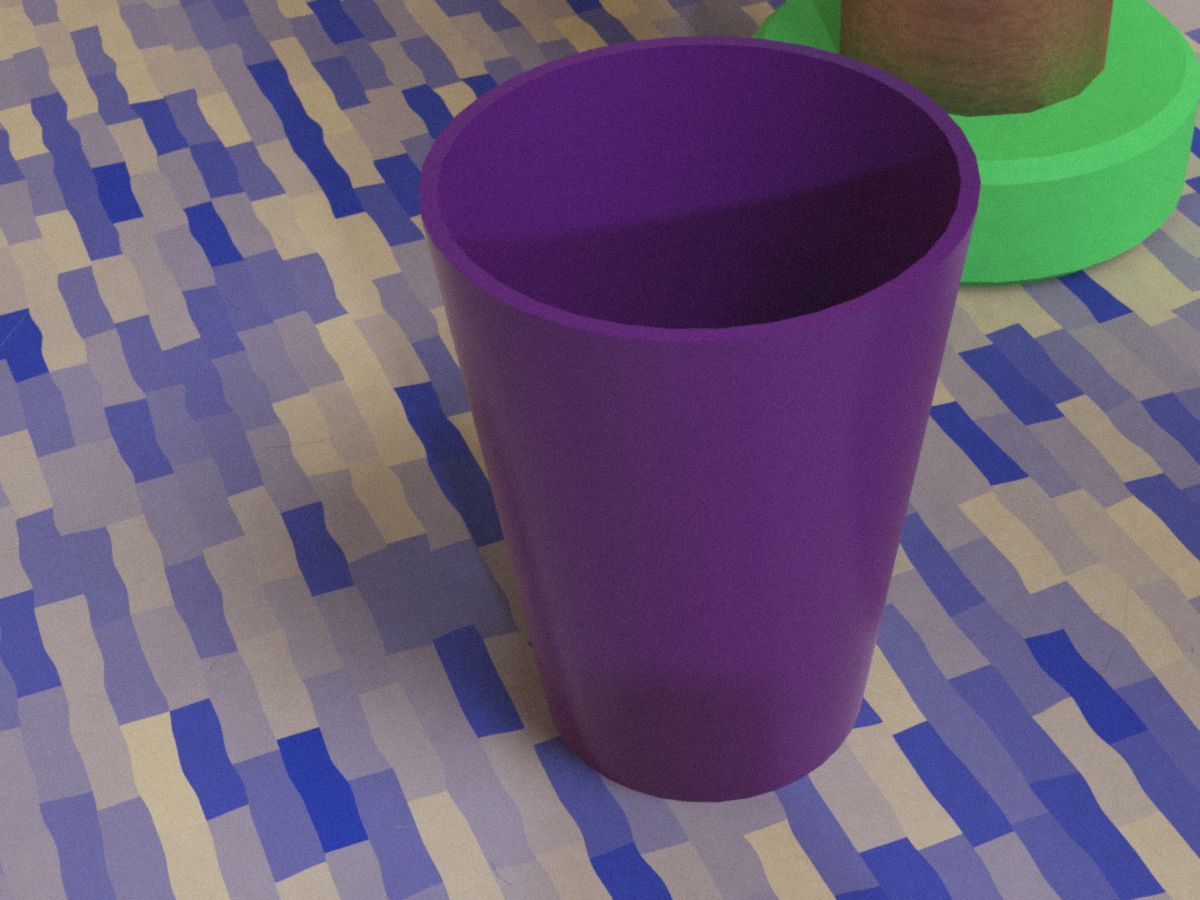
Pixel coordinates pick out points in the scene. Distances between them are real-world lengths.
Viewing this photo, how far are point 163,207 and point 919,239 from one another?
0.828 ft

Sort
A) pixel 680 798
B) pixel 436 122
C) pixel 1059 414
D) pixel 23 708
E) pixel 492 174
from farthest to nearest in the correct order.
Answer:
1. pixel 436 122
2. pixel 1059 414
3. pixel 23 708
4. pixel 680 798
5. pixel 492 174

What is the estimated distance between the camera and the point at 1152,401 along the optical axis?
445mm

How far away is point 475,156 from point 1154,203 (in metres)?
0.214

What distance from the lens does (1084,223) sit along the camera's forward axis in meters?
0.469

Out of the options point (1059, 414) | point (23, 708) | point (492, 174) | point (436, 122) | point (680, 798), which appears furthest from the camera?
point (436, 122)

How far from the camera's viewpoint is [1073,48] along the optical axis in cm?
46.8

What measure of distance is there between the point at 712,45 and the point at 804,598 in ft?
0.314

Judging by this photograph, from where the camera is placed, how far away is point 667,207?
14.23 inches

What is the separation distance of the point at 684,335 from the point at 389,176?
262mm

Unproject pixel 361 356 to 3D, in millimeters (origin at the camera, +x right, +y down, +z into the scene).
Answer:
(-55, -22, 470)

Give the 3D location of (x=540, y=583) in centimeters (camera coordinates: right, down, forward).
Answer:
(-1.0, 2.2, 34.0)

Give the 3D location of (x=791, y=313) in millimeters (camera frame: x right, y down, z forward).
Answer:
(35, -25, 368)

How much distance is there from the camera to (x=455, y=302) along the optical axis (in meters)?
0.305

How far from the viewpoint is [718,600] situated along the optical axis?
322 millimetres

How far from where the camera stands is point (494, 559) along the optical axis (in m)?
0.415

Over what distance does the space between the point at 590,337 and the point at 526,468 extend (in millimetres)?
39

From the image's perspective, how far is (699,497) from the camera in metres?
0.304

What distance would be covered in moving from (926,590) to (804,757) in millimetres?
56

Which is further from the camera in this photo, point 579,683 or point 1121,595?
point 1121,595

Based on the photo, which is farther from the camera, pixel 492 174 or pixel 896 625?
pixel 896 625

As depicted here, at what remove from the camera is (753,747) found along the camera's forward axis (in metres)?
0.353

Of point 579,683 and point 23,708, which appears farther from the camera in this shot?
point 23,708
